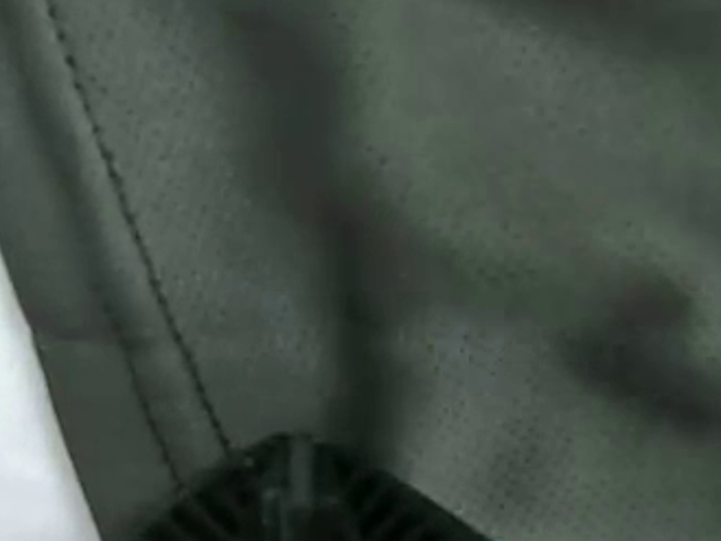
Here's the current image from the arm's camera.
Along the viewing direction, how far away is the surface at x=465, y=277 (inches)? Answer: 4.9 inches
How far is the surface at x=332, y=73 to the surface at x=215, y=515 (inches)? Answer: 2.1 inches
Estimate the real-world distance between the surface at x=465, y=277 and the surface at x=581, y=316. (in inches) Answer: 0.6 inches
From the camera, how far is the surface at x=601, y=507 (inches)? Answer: 5.0 inches
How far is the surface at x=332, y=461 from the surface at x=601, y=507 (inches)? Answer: 1.4 inches
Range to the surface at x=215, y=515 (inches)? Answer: 4.4 inches
